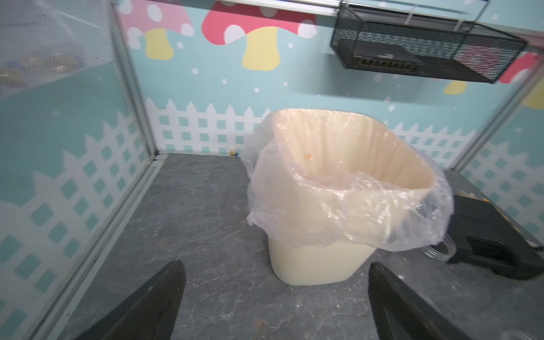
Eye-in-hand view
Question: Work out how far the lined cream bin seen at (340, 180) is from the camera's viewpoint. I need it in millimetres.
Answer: I'd say 215 mm.

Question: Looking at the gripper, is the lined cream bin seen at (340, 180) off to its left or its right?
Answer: For the lined cream bin seen at (340, 180), it's right.

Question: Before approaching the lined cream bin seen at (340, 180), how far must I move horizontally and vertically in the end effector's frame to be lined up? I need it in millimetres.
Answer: To center the lined cream bin seen at (340, 180) on the tool axis, the gripper moves 75 mm to the right and 23 mm down.

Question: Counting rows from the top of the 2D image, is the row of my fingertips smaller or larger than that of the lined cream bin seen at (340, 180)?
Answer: The row number is larger for the fingertips.

